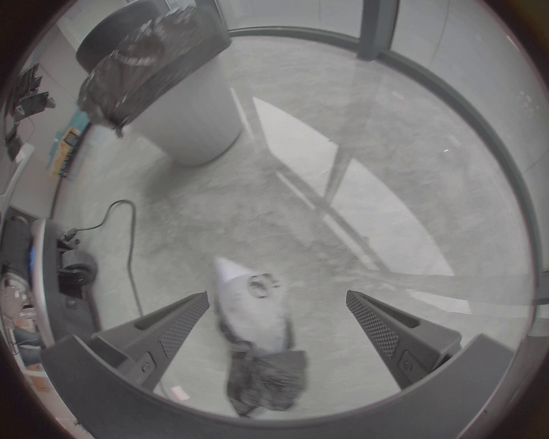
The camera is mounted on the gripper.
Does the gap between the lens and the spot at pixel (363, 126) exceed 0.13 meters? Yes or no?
Yes.
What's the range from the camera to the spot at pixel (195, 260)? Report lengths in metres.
Around 0.219 meters.
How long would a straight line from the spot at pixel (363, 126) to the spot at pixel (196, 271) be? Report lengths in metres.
Around 0.412 meters.
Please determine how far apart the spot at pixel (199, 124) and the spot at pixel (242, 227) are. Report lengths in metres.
Around 0.181 meters.
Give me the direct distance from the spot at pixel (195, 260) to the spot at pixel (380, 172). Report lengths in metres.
Around 0.347 meters.
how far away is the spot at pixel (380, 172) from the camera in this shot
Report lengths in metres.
Around 0.219 meters.
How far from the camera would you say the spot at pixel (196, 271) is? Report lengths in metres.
Around 0.213 meters.
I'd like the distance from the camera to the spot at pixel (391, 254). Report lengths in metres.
Around 0.186 meters.
